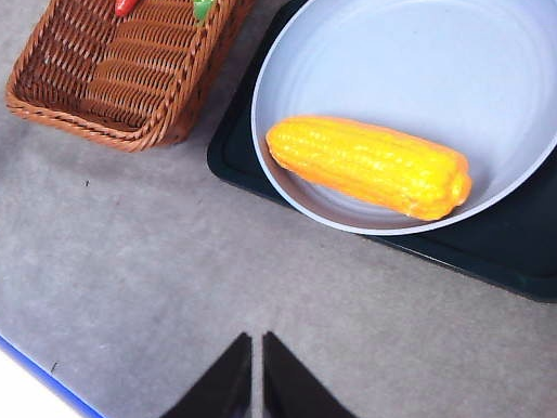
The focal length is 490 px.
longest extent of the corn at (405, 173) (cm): 12.8
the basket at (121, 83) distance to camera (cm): 43.5
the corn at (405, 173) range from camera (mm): 267
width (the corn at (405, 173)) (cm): 4.4
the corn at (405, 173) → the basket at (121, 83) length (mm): 279
